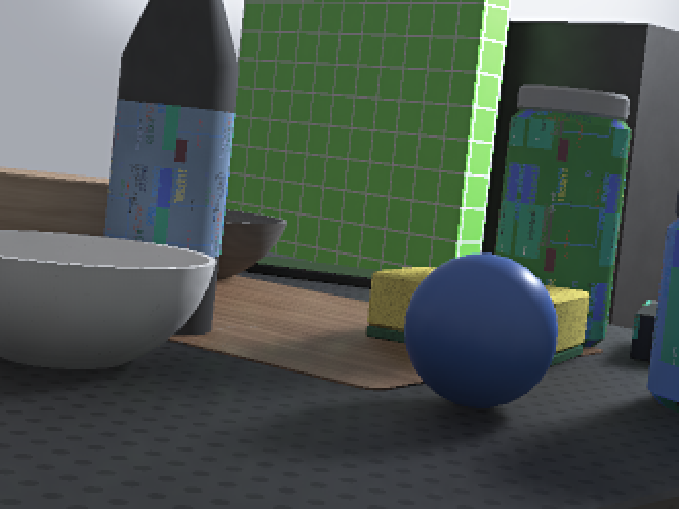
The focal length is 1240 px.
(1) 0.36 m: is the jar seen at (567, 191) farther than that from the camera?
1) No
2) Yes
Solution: 2
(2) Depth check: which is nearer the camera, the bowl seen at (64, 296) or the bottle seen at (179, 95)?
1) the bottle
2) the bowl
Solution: 2
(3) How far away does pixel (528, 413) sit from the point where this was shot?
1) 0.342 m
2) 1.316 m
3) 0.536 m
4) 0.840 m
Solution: 3
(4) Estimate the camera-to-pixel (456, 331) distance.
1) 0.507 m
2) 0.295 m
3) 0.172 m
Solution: 1
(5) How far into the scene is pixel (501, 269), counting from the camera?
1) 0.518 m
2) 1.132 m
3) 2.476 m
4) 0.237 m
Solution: 1
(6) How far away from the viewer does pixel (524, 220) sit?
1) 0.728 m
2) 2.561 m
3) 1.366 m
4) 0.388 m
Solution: 1
